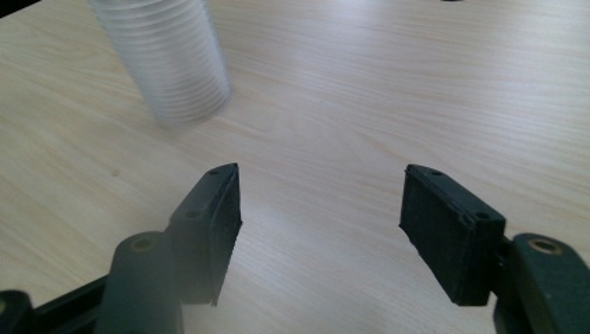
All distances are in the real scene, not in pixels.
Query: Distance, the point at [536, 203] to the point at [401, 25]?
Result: Somewhere around 21.4 centimeters.
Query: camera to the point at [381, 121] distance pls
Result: The point at [381, 121] sits about 22.1 centimeters away.
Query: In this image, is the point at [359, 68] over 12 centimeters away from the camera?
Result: Yes.
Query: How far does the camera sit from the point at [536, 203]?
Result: Estimated at 16.8 centimeters.
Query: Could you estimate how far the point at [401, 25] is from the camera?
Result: I'd estimate 30.4 centimeters.
